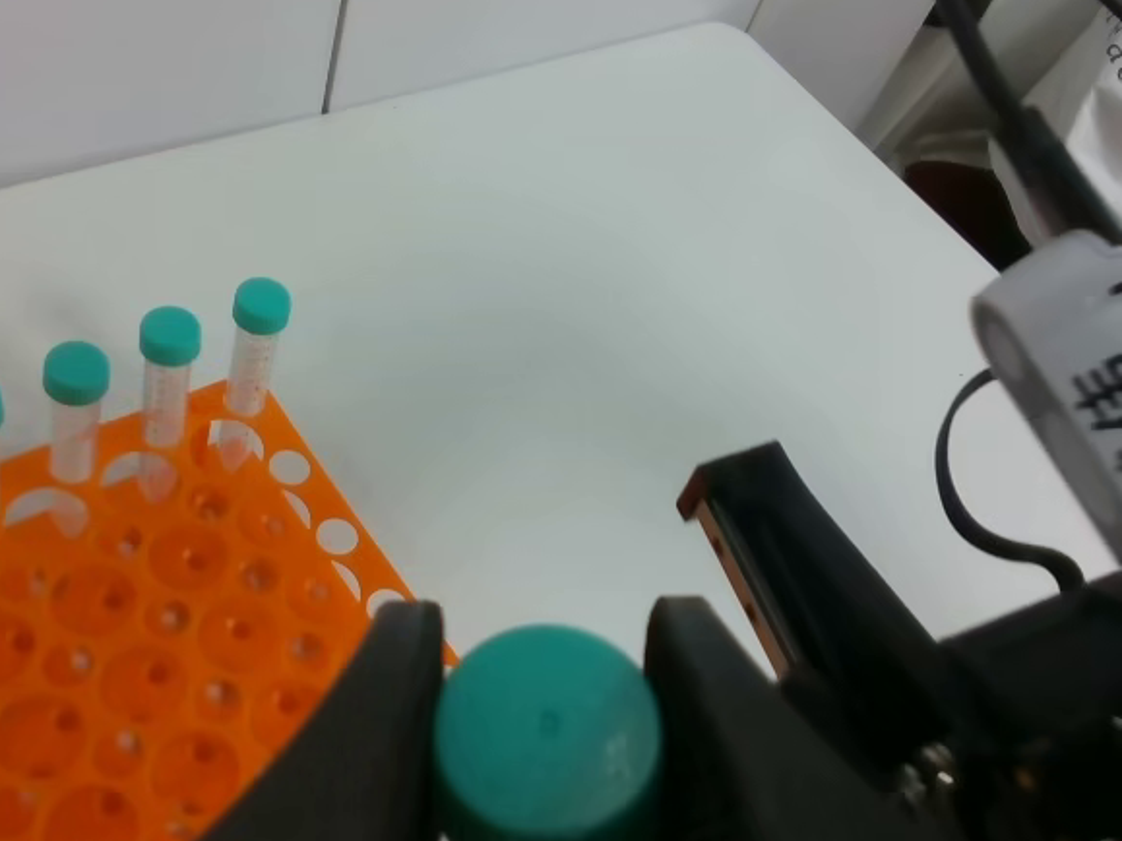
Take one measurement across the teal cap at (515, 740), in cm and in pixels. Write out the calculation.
Physical size ≈ 2.0 cm
Endpoints: (435, 740), (659, 740)
Size in pixels = 659 − 435 = 224 px
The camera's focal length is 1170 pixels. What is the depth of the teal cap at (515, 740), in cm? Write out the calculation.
Distance = focal length × physical size / size in pixels = 1170 × 2.0 / 224 = 10.4 cm
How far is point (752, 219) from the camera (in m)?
0.69
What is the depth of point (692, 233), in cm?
66.7
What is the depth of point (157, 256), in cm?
53.4
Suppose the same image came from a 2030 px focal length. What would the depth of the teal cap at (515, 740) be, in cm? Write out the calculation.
Distance = focal length × physical size / size in pixels = 2030 × 2.0 / 224 = 18.1 cm
